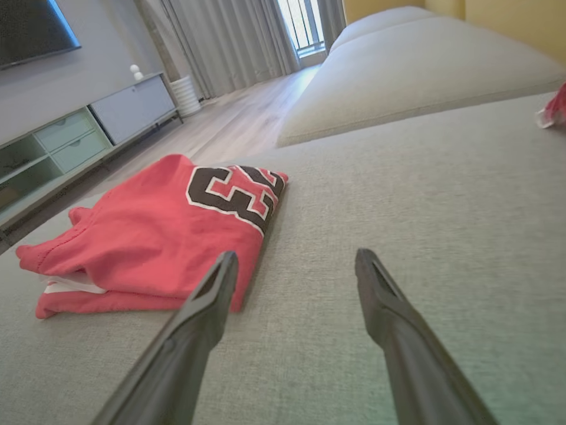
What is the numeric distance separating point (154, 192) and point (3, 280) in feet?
0.888

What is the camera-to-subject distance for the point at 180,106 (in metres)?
3.220

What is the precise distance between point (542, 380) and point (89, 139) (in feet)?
8.373

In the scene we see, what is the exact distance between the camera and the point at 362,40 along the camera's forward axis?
119.7 cm

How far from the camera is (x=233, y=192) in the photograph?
8.99 inches

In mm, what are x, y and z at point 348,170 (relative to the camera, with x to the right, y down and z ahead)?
(64, -40, 286)

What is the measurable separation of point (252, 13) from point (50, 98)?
2215 mm

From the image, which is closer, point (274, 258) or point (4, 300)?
point (274, 258)

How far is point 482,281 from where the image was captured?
14.9 cm

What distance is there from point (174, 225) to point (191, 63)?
4.119 m

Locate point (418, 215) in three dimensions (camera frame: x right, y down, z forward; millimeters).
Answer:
(96, 2, 202)

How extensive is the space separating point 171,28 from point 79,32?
125.9 cm

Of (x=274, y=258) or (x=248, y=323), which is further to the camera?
(x=274, y=258)

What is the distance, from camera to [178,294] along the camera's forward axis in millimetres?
191

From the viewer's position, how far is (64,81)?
234.8 cm

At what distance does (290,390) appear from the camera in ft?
0.451

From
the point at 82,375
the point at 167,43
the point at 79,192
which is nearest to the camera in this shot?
the point at 82,375

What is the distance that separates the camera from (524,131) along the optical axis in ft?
0.828

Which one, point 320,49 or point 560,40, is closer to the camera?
point 560,40

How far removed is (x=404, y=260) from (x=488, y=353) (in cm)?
6.6

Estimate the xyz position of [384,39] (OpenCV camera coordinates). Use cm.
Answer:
(35.4, -60.1, 103.6)

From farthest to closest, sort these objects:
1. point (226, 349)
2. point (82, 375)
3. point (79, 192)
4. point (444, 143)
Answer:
1. point (79, 192)
2. point (444, 143)
3. point (82, 375)
4. point (226, 349)

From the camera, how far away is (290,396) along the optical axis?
135 millimetres
